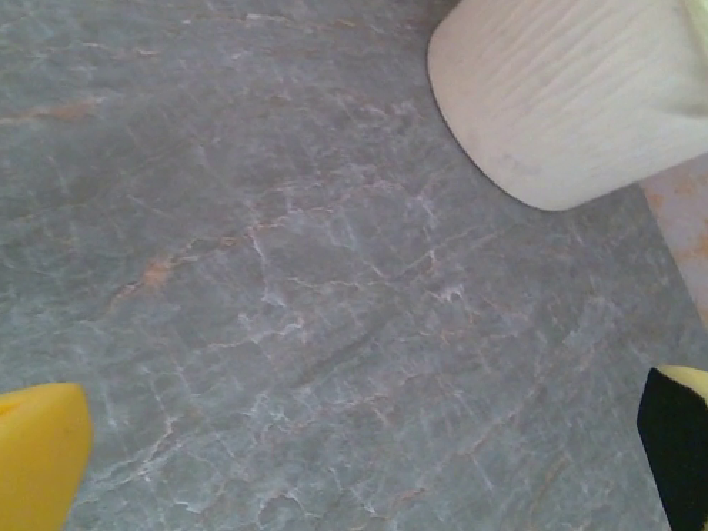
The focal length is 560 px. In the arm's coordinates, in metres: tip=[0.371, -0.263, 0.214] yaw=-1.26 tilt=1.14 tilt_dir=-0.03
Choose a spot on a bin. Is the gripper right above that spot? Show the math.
Bin: at (578, 74)
Going straight down, the gripper lands at: (88, 487)
Gap right in the picture ≈ 0.231 m
Gap up in the picture ≈ 0.254 m
Picture right, in the arm's axes = (cos(yaw), sin(yaw)) = (cos(-1.26), sin(-1.26)) = (0.306, -0.952)
Picture up, in the arm's axes = (-sin(yaw), cos(yaw)) = (0.952, 0.306)
Move = gap right × picture right + gap up × picture up = 0.231 × (0.306, -0.952) + 0.254 × (0.952, 0.306) = (0.312, -0.142) m
Target = tip + move = (0.371, -0.263) + (0.312, -0.142) = (0.683, -0.405) m
Length of the move = √(0.312² + (-0.142)²) = 0.343 m
Lined up (within 0.02 m)? 0.343 ≥ 0.02, so no
